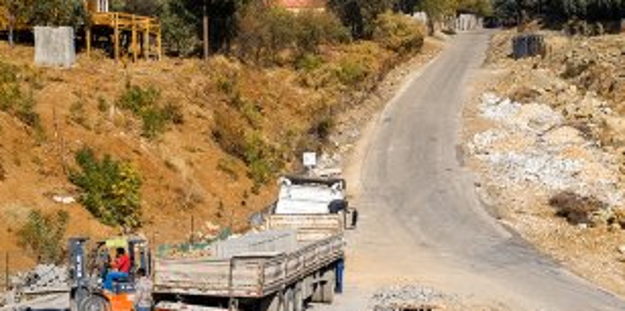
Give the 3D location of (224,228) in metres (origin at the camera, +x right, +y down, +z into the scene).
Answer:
(-2.71, 2.30, 37.76)

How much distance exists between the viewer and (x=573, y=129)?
48.4 meters

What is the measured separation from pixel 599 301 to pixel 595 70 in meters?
26.2

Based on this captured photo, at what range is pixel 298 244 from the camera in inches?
1147

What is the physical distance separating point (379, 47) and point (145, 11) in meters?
19.0

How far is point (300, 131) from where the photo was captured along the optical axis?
52.7 metres

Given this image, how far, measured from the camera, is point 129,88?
46902mm

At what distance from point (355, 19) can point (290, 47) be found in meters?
13.2

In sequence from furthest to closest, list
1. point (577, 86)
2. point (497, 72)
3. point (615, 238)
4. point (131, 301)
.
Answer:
point (497, 72), point (577, 86), point (615, 238), point (131, 301)

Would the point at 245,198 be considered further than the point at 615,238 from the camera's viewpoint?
Yes

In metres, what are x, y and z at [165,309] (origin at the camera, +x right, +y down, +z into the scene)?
(-2.92, 3.11, 24.34)

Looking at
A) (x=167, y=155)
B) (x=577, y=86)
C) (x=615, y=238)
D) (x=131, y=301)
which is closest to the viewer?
(x=131, y=301)

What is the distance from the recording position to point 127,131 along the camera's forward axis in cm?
4358

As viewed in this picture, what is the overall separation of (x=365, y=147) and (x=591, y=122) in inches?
381

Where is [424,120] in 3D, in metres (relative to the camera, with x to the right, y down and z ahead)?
(5.16, -1.61, 54.98)

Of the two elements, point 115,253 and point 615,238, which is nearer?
point 115,253

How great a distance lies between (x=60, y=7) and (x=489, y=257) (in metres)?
25.5

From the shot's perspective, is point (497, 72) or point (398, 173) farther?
point (497, 72)

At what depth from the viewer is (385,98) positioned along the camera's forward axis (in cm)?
6162

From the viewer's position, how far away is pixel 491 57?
7325 cm

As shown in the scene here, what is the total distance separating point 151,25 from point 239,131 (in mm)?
10282

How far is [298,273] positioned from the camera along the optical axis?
26.3 metres

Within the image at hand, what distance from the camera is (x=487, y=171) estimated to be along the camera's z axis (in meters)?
45.7
